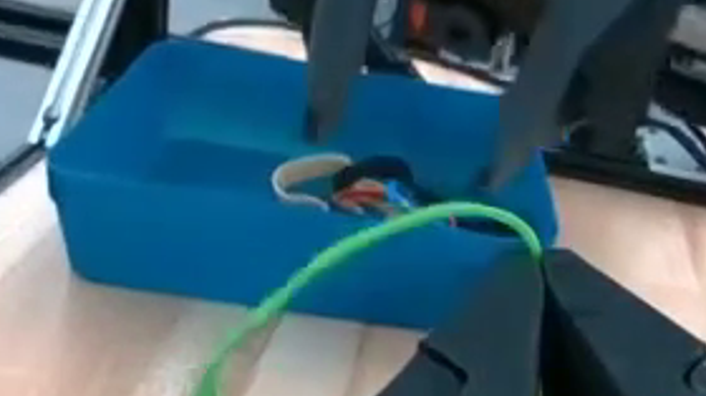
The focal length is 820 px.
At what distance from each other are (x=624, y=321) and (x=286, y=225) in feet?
1.039

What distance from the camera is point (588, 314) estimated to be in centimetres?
8.3

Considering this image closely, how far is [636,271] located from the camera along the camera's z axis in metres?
0.493

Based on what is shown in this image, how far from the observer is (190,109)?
0.555 metres

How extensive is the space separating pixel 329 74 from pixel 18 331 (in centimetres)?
28.0

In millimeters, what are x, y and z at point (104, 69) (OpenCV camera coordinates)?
(-168, -89, 580)

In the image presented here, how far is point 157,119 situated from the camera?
0.535m

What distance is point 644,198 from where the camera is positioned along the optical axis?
1.894 ft

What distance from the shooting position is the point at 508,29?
22.0cm

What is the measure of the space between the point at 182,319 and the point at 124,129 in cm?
13.0

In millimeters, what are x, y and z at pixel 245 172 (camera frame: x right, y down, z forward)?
(-67, -17, 539)

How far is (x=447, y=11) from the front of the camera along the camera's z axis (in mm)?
224

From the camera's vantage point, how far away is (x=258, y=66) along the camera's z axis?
54.2 centimetres

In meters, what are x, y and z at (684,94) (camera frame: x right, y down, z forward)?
(0.093, -0.029, 0.218)

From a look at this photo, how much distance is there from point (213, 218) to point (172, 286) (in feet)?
0.163

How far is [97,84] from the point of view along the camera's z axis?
56.4 centimetres
